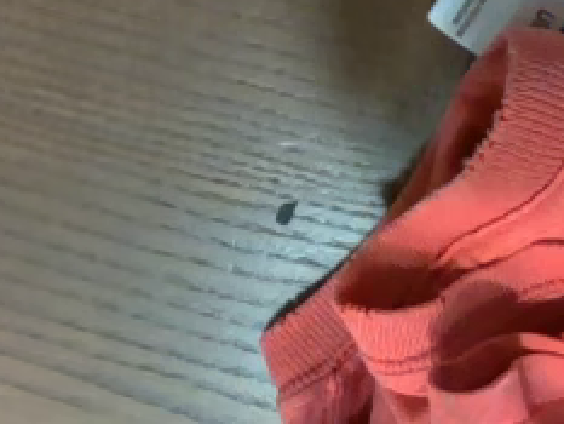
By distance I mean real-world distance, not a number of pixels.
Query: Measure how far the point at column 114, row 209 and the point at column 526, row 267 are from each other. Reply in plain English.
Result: About 10.2 cm apart.
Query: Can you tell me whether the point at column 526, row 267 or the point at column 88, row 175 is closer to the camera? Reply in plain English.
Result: That would be the point at column 526, row 267.
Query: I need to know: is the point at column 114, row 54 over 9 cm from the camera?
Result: Yes.
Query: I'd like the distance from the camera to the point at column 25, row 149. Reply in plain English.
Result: 20.4 cm.
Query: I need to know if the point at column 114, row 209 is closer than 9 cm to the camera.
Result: No.
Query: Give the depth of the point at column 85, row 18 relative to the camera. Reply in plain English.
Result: The camera is 19.2 cm from the point at column 85, row 18.
